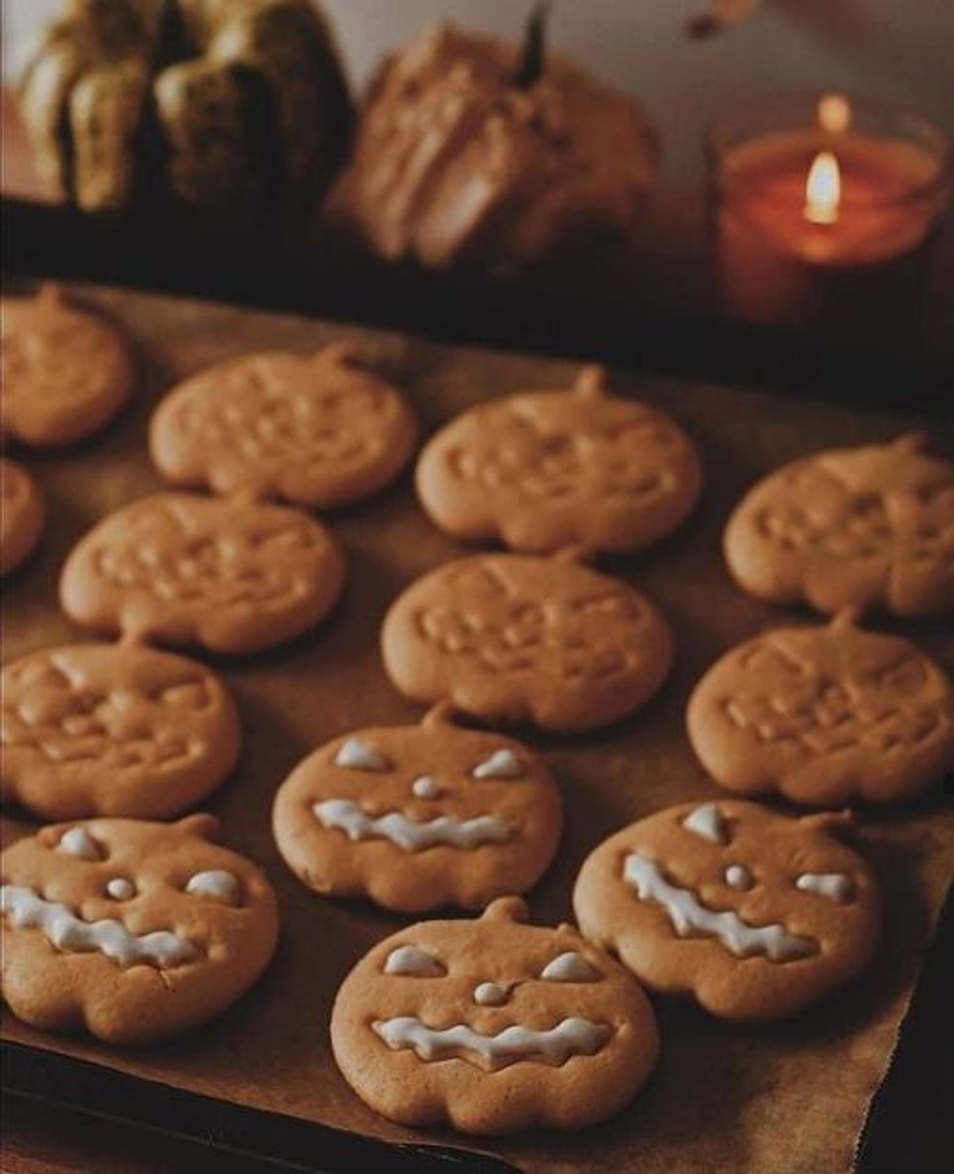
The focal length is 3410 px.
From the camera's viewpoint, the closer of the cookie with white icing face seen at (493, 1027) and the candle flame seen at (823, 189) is the cookie with white icing face.
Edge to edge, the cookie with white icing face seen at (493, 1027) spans 7 centimeters.
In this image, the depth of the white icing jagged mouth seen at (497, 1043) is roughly 75 centimeters.
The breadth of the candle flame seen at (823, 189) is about 1 centimeter.
